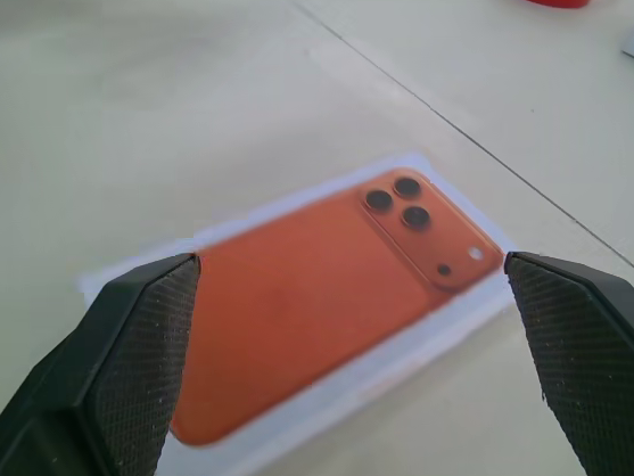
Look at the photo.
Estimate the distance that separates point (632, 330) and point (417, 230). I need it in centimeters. 16.6
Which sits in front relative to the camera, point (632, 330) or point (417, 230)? point (632, 330)
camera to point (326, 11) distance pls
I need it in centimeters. 41.6
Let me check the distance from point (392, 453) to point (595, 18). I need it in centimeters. 50.0
